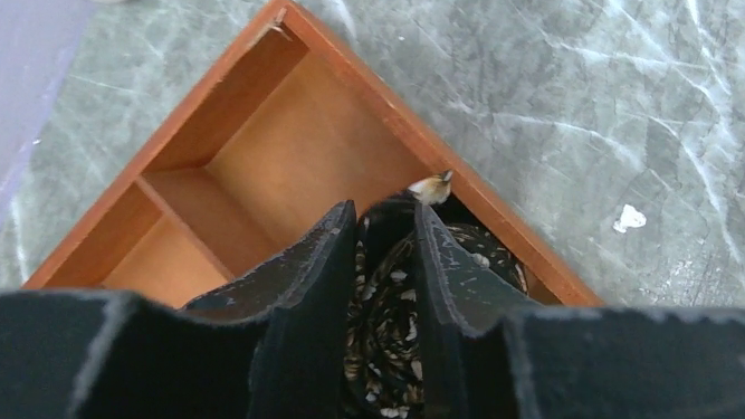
Query: Does the wooden tray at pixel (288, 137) lie closer than 20 centimetres to the tips of the claw?
Result: Yes.
